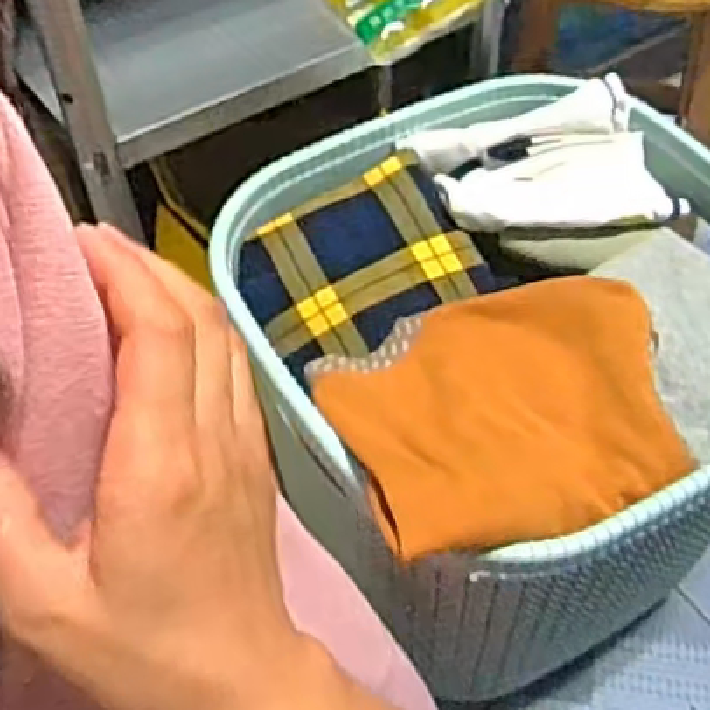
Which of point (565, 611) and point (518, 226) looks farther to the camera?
point (565, 611)

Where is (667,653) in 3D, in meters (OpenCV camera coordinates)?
(0.296, 0.283, 0.910)

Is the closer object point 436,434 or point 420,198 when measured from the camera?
point 436,434

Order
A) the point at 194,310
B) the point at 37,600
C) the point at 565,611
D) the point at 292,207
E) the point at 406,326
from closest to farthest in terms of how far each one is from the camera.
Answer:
the point at 37,600
the point at 194,310
the point at 406,326
the point at 292,207
the point at 565,611

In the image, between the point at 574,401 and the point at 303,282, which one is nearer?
the point at 574,401

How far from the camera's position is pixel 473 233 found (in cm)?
75.9

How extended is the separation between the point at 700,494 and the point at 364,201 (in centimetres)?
33.6

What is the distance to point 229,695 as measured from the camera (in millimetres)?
271

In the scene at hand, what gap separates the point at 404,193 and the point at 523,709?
475 millimetres

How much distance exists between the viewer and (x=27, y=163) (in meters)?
0.257

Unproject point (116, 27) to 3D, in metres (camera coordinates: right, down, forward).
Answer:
(-0.185, -0.254, 0.791)

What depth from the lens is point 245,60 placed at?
0.771 metres

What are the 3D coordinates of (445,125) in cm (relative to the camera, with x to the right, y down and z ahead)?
(7.4, -18.8, 81.6)

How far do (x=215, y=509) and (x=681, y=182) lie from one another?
657 mm

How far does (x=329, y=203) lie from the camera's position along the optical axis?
77.1 cm

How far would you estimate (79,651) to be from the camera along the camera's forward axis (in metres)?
0.257

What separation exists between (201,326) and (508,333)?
415 mm

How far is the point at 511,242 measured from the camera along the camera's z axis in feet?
2.483

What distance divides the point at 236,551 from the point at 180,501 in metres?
0.027

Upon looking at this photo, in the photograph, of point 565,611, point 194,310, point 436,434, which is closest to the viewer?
point 194,310

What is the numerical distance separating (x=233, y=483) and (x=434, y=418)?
36.6 centimetres

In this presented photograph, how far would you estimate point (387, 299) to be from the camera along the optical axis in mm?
731

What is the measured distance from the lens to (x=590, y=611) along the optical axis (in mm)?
892
